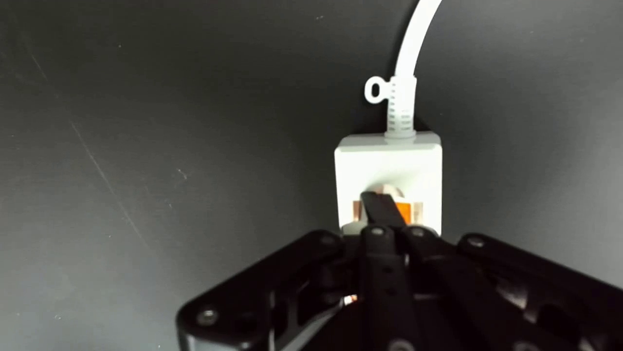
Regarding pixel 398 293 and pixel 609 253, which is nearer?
pixel 398 293

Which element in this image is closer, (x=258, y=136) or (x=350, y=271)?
(x=350, y=271)

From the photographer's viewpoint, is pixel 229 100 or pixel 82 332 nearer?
pixel 229 100

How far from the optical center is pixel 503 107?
0.182 meters

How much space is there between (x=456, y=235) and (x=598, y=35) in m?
0.117

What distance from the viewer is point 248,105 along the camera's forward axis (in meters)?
0.214

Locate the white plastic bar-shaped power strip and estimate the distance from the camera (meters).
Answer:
(384, 167), 0.175 meters

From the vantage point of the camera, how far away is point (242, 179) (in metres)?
0.230

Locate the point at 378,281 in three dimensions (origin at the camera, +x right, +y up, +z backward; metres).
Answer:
(0.017, -0.027, -0.093)

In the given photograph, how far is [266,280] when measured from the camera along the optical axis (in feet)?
0.324

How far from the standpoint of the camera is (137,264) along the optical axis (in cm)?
27.4

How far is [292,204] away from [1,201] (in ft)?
0.810

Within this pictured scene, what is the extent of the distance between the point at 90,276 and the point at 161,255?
7.6cm

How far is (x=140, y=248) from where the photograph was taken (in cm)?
26.8

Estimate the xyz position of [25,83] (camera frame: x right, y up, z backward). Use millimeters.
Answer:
(-201, 66, -250)

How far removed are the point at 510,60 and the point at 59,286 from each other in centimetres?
36.7

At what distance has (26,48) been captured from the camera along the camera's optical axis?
242 mm

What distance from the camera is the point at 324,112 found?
0.204m
